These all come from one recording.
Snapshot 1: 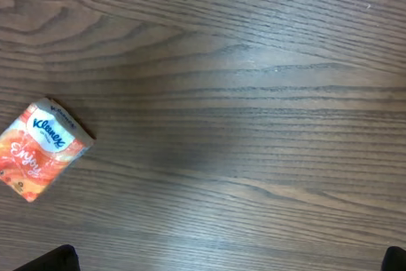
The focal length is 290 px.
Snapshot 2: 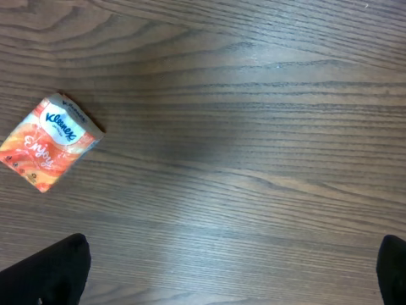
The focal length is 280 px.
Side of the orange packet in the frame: left.
